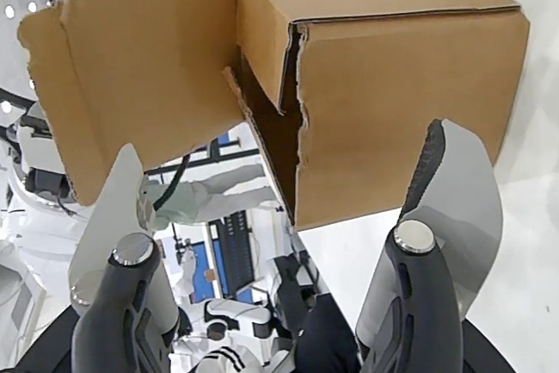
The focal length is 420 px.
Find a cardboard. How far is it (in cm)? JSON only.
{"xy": [337, 56], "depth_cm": 12.1}
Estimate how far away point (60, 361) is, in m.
0.077
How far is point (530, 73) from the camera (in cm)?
14.2
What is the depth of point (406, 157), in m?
0.137
